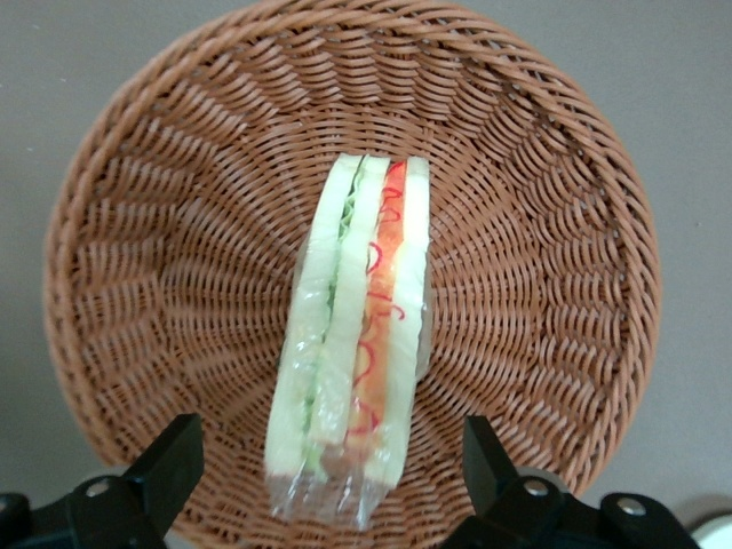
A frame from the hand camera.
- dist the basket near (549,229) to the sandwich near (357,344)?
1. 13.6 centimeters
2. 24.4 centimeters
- 1
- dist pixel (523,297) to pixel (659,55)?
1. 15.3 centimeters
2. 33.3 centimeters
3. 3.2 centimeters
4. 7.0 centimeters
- 1
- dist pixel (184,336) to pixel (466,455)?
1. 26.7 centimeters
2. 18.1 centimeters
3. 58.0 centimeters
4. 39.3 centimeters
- 2
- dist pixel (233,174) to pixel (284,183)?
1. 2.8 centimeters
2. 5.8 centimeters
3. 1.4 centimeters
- 1
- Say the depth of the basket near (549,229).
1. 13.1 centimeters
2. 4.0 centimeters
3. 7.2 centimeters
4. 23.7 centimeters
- 4
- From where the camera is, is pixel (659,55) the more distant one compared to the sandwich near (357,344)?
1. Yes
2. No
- 1
